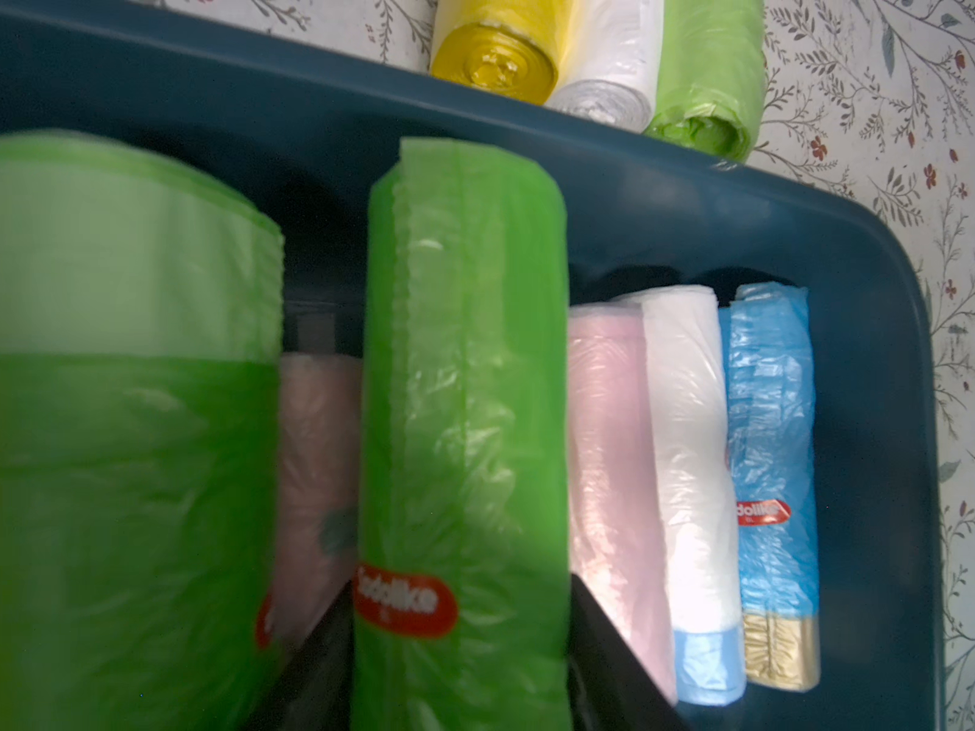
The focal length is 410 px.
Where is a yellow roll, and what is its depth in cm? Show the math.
Location: (495, 39)
Edges: (434, 40), (561, 52)
Apparent size = √((561 − 434)² + (52 − 40)²) = 128 px
Actual size ≈ 4.4 cm
Depth = focal length × actual size ÷ apparent size = 410 × 4.4 ÷ 128 = 14.1 cm
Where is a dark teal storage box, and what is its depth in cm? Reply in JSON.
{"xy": [287, 117], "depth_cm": 8.7}
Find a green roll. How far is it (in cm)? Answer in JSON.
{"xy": [479, 424], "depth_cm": 6.4}
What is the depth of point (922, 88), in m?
0.29
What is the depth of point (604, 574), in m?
0.13
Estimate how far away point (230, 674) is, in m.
0.07
